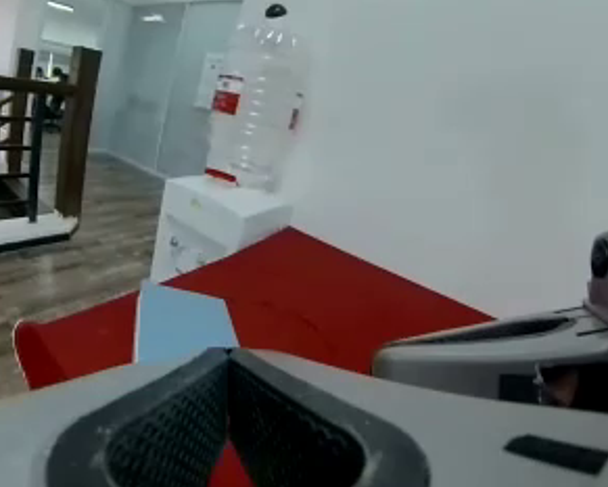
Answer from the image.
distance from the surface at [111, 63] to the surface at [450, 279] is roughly 4962 mm
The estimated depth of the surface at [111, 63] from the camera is 3572 mm.
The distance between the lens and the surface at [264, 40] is 699 mm.
